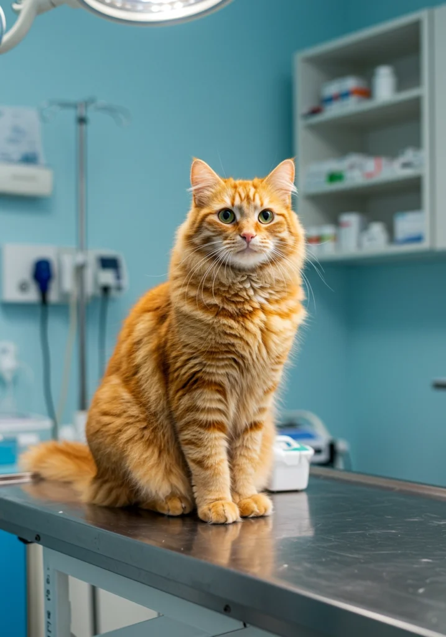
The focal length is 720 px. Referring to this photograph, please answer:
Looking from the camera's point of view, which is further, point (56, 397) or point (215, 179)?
point (56, 397)

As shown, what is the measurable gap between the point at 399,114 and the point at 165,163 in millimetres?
1071

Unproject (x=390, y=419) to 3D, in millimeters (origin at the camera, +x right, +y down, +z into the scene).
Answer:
(800, 483, 3463)

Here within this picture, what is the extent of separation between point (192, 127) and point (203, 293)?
6.82 feet

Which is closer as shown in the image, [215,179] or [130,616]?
[215,179]

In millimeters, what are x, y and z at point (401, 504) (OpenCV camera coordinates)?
(336, 351, 1364)

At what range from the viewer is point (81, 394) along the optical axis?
2.58 meters

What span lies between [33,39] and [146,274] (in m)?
0.99

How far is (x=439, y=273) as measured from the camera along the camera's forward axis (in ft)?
10.6

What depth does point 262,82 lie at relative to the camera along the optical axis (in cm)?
339

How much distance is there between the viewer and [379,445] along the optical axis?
11.5 ft

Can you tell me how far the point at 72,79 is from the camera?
2805 mm

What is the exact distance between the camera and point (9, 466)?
197 centimetres

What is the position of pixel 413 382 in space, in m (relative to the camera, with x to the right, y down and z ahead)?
(0.88, 0.30, 3.35)

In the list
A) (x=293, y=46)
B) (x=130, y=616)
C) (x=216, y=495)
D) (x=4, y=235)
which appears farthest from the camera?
(x=293, y=46)

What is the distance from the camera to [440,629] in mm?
724

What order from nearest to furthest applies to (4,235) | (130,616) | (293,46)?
(130,616)
(4,235)
(293,46)

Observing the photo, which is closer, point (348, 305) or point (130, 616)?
point (130, 616)

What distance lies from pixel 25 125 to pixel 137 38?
70 cm

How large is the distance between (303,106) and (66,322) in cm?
149

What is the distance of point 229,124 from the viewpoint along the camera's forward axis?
328 cm

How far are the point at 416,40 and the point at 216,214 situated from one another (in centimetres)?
226

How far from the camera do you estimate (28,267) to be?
8.63 feet
